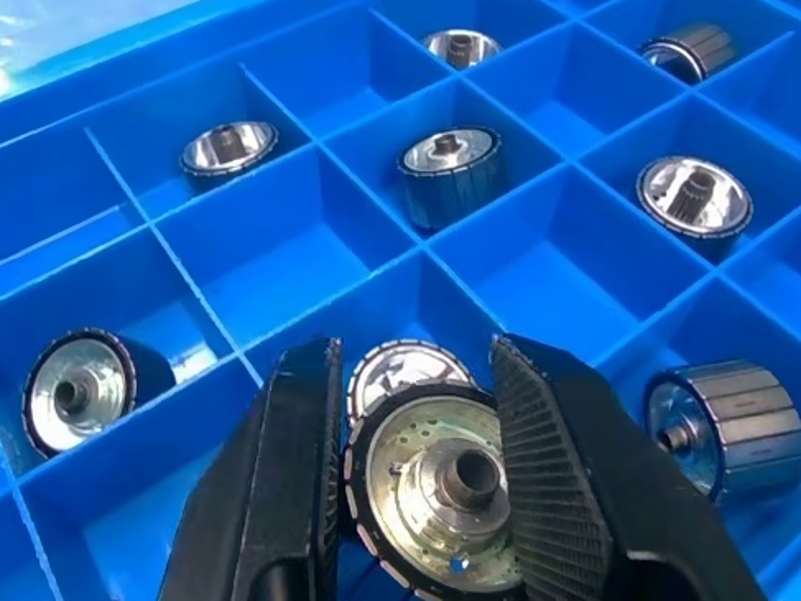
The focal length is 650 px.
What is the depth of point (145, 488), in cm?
16.2
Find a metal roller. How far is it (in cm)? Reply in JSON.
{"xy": [724, 417], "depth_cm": 14.4}
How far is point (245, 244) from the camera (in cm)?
19.8
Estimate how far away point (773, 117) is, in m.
0.22
